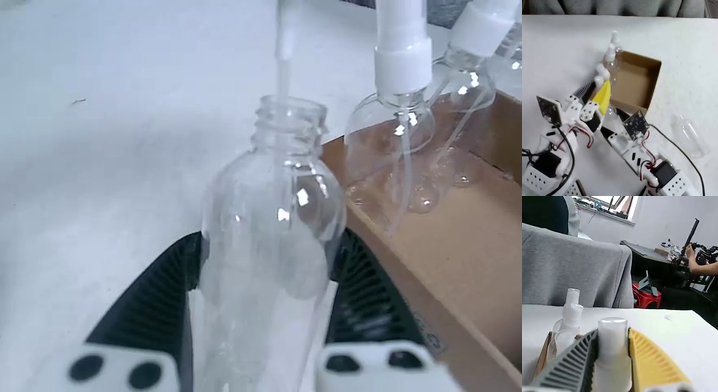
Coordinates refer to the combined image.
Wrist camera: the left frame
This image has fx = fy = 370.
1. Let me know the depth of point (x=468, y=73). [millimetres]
171
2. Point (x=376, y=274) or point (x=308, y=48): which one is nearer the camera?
point (x=376, y=274)
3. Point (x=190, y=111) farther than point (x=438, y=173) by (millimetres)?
73
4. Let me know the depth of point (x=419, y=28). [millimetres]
131
